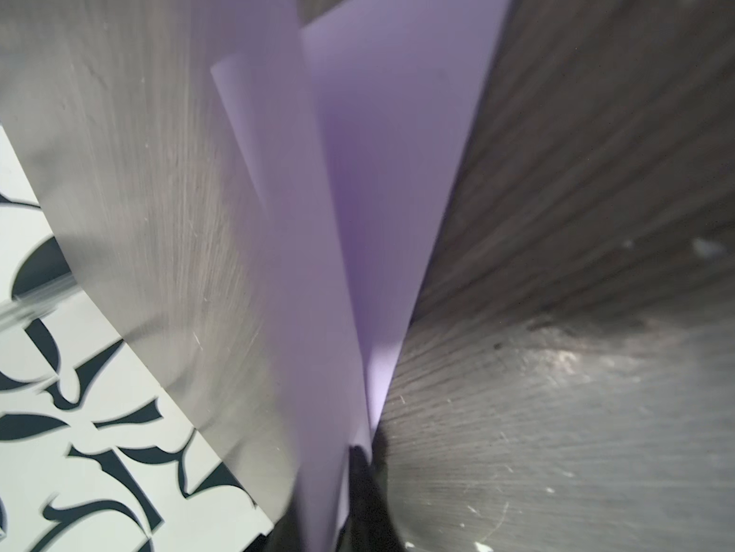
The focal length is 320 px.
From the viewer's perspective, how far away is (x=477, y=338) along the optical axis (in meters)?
0.091

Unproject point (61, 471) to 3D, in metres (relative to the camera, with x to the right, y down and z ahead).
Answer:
(-0.549, 0.328, 0.512)

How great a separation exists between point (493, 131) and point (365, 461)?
3.06 inches

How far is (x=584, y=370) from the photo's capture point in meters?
0.078

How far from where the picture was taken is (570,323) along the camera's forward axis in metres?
0.074

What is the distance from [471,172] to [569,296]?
1.26 inches

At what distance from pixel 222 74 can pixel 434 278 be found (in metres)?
0.088

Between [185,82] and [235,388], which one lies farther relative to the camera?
[235,388]

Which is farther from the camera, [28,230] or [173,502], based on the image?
[173,502]

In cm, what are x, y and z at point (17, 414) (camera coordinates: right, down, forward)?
(-63.6, 23.5, 51.2)

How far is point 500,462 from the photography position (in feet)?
0.363

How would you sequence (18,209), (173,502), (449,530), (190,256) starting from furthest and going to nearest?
(173,502), (18,209), (190,256), (449,530)

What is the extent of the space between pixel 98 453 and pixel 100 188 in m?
0.585

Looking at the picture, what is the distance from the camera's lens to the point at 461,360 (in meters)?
0.098

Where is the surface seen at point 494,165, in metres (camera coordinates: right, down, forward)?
(0.025, -0.021, 0.067)

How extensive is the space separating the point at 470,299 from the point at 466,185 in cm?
2.9

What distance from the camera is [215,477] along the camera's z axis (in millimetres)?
620

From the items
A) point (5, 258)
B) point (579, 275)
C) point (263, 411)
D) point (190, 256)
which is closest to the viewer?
point (579, 275)

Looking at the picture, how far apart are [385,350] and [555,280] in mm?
60

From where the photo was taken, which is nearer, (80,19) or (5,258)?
(80,19)

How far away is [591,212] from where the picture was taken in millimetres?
62

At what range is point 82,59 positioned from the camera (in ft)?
0.464

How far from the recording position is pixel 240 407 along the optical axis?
0.288 m
